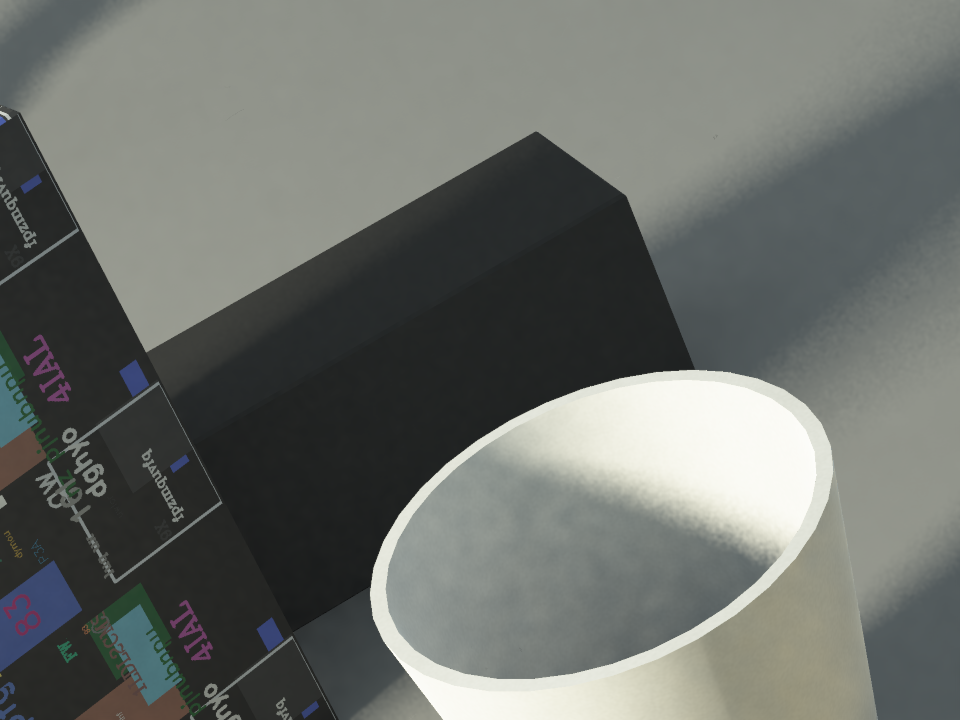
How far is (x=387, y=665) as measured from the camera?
612 mm

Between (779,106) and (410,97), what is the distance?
13.9cm

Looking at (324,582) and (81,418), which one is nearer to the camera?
(81,418)

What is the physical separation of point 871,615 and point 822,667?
10.2cm

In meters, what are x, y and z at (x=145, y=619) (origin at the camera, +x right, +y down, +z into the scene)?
(-0.069, 0.054, 0.563)

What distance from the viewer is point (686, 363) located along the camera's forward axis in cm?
65.1

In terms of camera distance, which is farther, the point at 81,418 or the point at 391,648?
the point at 81,418

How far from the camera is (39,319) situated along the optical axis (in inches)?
20.93

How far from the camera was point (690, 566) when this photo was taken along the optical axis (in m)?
0.526

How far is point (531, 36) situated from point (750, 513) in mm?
364

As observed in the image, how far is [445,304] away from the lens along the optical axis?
0.619 metres

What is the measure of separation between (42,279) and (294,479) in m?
0.109

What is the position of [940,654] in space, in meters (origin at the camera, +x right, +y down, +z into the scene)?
(0.093, 0.059, 0.548)

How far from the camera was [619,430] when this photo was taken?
51.5 centimetres

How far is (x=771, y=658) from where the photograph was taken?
454mm

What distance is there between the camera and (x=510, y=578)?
51.8 centimetres

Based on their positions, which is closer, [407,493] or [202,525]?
[202,525]
